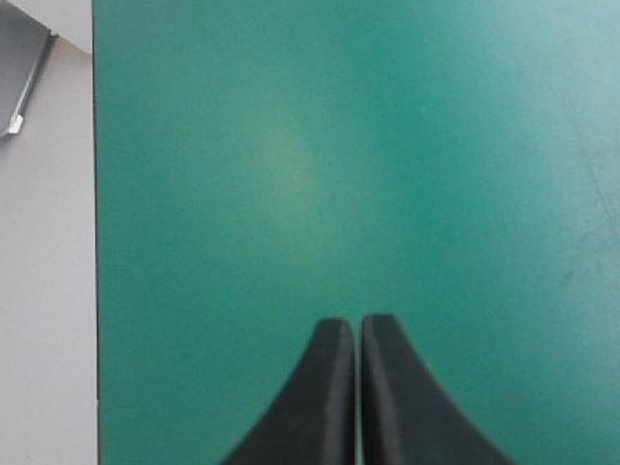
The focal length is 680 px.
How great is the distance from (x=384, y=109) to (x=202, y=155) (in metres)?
0.144

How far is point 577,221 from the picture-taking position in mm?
381

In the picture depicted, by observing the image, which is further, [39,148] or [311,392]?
[39,148]

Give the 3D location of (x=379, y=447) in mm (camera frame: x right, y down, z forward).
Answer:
(9, 27, 86)

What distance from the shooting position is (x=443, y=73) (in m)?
0.441

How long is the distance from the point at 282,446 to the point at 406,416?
16 millimetres

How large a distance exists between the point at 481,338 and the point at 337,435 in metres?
0.322

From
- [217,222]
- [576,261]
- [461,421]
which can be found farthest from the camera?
[217,222]

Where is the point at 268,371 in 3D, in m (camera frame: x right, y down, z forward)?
(-0.026, 0.088, 0.441)

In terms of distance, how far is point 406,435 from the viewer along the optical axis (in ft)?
0.264

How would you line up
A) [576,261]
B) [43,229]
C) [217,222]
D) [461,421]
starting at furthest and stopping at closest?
[43,229]
[217,222]
[576,261]
[461,421]

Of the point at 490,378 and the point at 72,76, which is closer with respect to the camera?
the point at 490,378

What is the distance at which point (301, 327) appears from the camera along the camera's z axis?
1.439ft

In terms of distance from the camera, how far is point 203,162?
50.8cm

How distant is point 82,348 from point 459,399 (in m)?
1.343

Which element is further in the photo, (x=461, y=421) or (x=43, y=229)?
(x=43, y=229)

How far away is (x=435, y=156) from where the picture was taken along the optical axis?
429 mm

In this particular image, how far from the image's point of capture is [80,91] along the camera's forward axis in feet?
5.937

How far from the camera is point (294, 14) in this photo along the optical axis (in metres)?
0.508

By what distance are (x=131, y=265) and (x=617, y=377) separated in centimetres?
33.4

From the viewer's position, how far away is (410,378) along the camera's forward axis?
94 millimetres

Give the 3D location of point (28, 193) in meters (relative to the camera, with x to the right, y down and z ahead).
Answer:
(-0.713, -0.101, 1.790)
